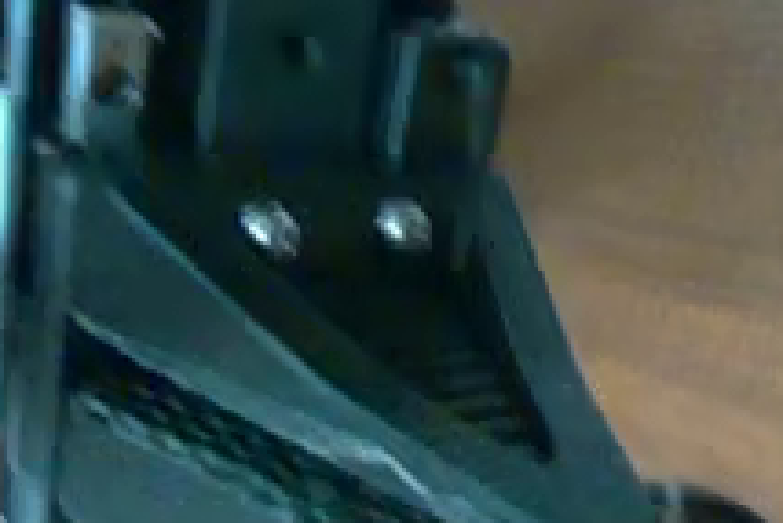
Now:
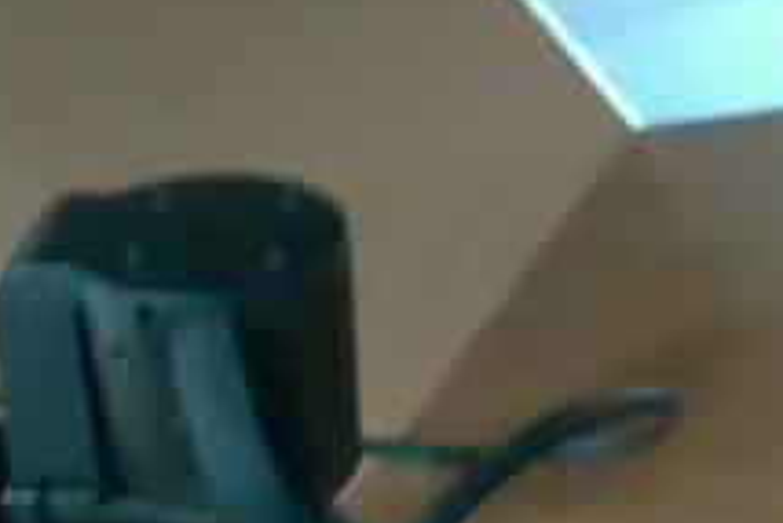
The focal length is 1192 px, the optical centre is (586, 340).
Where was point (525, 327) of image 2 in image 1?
hidden
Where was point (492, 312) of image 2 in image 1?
hidden
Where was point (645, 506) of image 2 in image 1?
[554, 214]
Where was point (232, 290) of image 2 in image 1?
moved
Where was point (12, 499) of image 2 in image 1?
moved
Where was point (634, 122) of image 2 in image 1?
out of view
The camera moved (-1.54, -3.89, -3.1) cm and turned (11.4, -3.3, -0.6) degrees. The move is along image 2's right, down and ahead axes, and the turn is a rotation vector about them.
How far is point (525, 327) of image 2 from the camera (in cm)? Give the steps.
Same point in image 1: hidden, so can't triangulate
Estimated depth ≈ 108.1 cm
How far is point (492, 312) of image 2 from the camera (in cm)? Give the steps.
Same point in image 1: hidden, so can't triangulate
Estimated depth ≈ 113.8 cm
